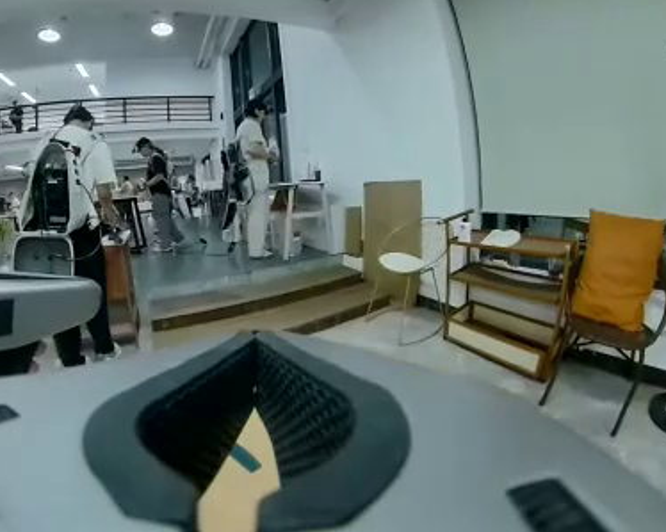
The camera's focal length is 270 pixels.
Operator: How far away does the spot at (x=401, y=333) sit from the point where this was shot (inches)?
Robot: about 76.4 in
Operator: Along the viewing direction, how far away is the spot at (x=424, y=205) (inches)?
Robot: about 81.4 in
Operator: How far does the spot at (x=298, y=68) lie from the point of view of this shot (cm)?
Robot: about 279.7 cm
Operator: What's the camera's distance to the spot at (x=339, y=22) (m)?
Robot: about 2.055 m
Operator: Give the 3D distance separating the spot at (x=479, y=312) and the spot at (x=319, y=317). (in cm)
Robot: about 109.2 cm
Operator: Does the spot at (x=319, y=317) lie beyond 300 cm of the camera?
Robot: no
